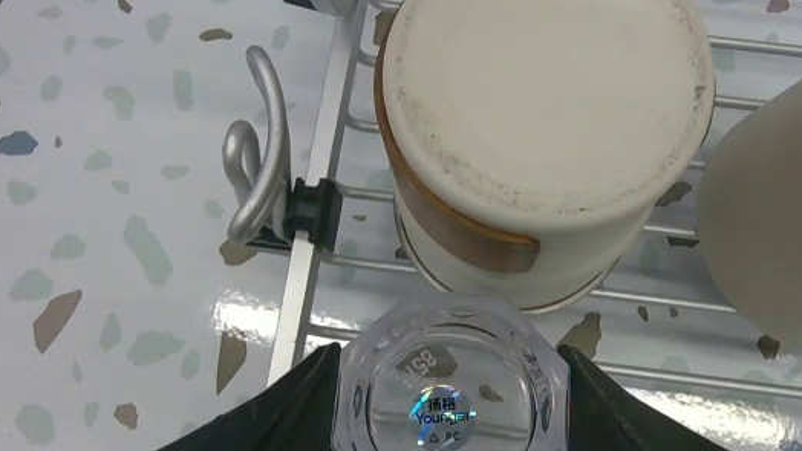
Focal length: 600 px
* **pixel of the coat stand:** No coat stand in view
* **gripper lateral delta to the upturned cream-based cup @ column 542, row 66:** Right by 1.8cm
